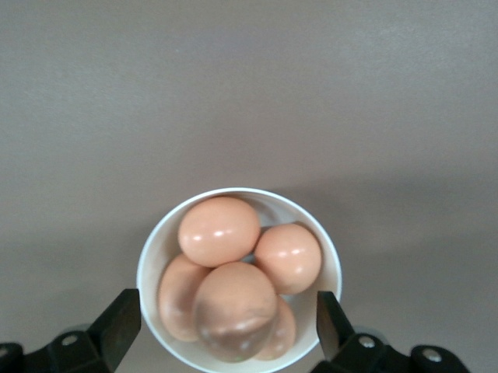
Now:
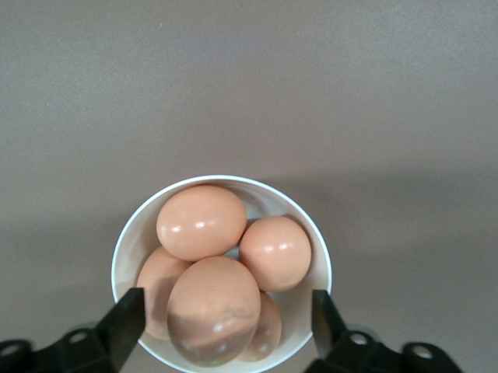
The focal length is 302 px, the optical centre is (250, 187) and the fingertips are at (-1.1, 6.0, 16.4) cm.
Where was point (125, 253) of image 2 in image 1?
[149, 261]
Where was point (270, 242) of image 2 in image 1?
[283, 247]
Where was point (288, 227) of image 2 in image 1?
[299, 233]
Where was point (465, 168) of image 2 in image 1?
[463, 173]
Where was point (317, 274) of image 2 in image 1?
[328, 277]
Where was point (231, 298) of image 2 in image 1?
[251, 299]
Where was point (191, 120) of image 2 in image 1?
[202, 134]
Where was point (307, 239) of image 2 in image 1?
[317, 244]
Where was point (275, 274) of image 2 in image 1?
[289, 277]
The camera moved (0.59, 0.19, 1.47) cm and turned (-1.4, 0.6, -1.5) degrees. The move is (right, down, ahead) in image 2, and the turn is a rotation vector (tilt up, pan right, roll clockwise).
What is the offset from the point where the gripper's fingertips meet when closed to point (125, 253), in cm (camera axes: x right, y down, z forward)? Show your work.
Match in image 1: (149, 261)
Lens distortion: small
Corrected for the turn = (149, 261) rotated by (1.4, -0.6, 1.5) degrees = (144, 251)
Disparity in x = 144 - 125 = 19 px
Pixels from centre = 144 - 250 = -106 px
Depth = (focal length · move right - pixels from centre · move ahead) / disparity = (302 · 0.59 - (-106) · 1.47) / 19 = (178.18 - (-155.82)) / 19 = 334 / 19 = 17.6 cm
Right of the camera = (x - centre x) · depth / focal length = (125 - 250) · 17.6 / 302 = -7.3 cm
Down from the camera = (y - centre y) · depth / focal length = (253 - 187) · 17.6 / 302 = 3.8 cm
Offset = (right, down, depth) - fingertips = (-7.3, 3.8, 17.6) - (-1.1, 6.0, 16.4) = (-6.2, -2.2, 1.2) cm
Is that point where the fingertips would close? no
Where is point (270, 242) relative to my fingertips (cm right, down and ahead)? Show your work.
Match in image 1: (283, 247)
Lens distortion: small
Corrected for the turn = (283, 247) rotated by (1.4, -0.6, 1.5) degrees = (278, 240)
Disparity in x = 278 - 270 = 8 px, too small to triangulate
Depth by eye ≈ 16.2 cm
Right of the camera = (x - centre x) · depth / focal length = (270 - 250) · 16.2 / 302 = 1.1 cm
Down from the camera = (y - centre y) · depth / focal length = (242 - 187) · 16.2 / 302 = 3.0 cm
Offset = (right, down, depth) - fingertips = (1.1, 3.0, 16.2) - (-1.1, 6.0, 16.4) = (2.2, -3.0, -0.2) cm
Is that point where the fingertips would close? no
